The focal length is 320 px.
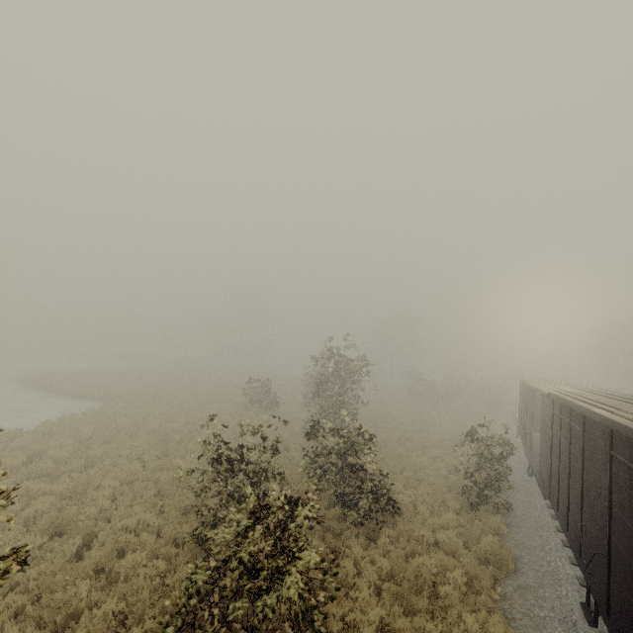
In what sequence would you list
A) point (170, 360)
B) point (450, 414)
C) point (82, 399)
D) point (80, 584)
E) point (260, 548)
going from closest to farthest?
point (260, 548)
point (80, 584)
point (82, 399)
point (450, 414)
point (170, 360)

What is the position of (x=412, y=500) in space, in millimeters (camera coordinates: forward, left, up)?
(13211, -4025, -7699)

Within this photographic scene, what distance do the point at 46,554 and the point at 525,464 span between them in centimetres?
2197

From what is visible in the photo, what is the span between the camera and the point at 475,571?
8.75 meters

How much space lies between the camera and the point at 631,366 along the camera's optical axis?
30.5 meters

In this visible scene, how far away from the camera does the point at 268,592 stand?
17.9 feet

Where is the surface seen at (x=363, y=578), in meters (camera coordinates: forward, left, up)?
(8.62, -1.28, -7.13)

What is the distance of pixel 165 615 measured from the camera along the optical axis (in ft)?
20.3

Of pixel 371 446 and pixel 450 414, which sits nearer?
pixel 371 446

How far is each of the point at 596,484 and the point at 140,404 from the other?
25.8m

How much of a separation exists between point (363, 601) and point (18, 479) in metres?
12.7

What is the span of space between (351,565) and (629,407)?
7.66 meters

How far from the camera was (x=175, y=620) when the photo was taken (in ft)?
19.1

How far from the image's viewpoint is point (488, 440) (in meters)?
13.2

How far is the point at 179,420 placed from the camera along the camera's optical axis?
67.5ft

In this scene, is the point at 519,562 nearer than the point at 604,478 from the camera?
No

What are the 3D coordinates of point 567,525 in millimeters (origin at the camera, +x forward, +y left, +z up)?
(8359, -6622, -5525)

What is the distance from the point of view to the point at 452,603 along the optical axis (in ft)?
25.1

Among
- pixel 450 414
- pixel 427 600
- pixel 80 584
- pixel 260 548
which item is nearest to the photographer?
pixel 260 548

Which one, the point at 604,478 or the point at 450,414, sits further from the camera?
the point at 450,414
